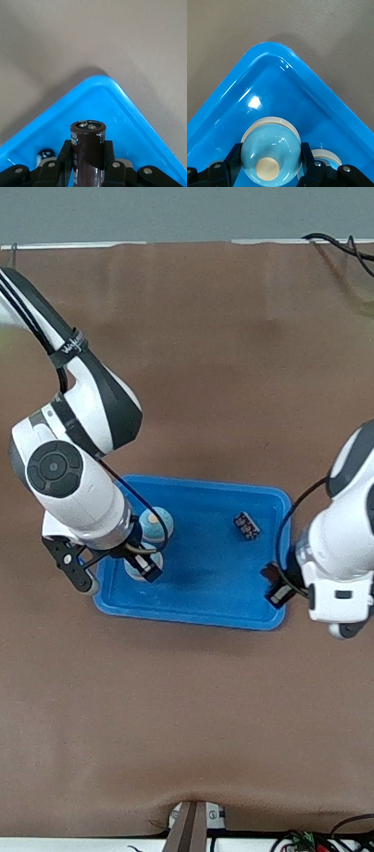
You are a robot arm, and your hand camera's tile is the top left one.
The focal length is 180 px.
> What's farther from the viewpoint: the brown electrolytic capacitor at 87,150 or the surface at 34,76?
That's the surface at 34,76.
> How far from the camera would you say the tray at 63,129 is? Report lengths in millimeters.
About 317 mm.
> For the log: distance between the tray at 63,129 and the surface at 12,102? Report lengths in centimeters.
Somewhere around 9.4 cm.
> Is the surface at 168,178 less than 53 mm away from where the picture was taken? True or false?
false
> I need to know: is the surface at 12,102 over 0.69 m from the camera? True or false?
false
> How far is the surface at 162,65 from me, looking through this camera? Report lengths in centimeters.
Maybe 29.2 cm.
